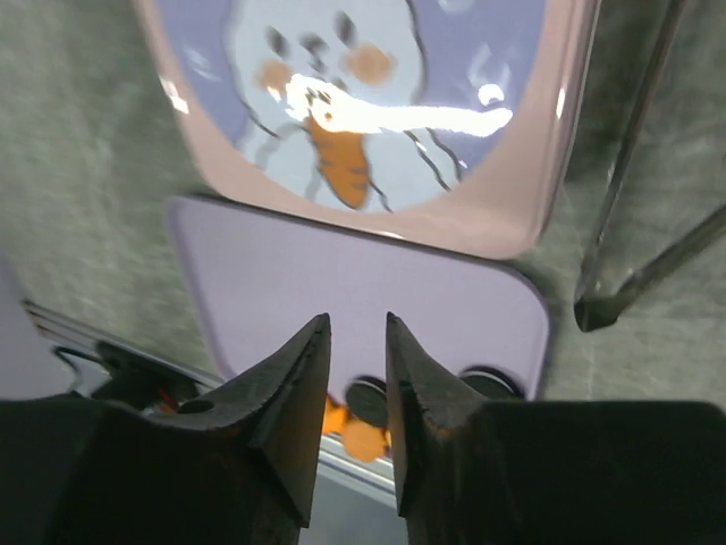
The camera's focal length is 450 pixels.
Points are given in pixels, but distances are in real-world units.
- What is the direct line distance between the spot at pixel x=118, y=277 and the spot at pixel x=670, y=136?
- 20.3 inches.
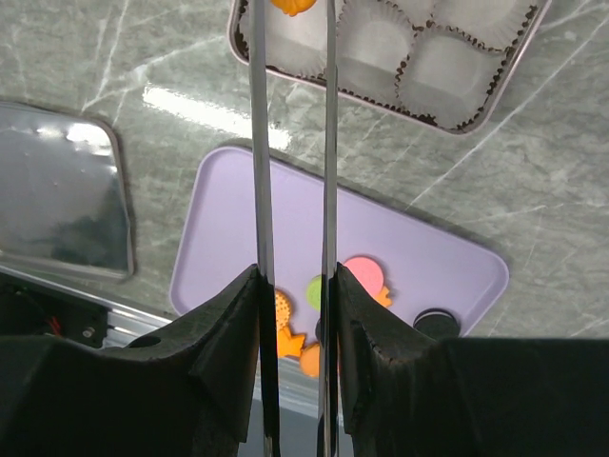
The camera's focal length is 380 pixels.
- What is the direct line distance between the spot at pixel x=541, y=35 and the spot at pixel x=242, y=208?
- 11.0 inches.
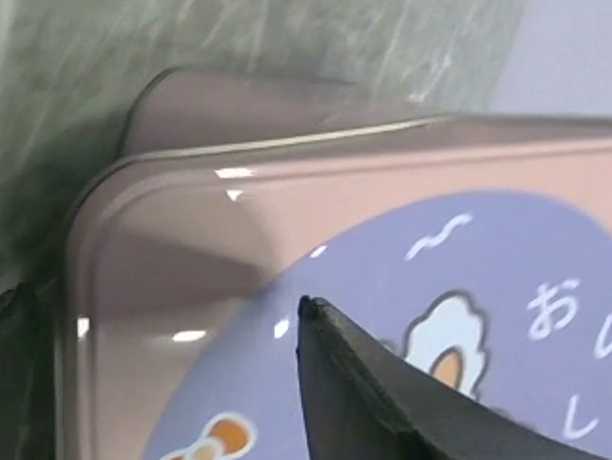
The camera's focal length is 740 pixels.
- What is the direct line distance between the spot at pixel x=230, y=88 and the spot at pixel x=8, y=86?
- 2.8 inches.
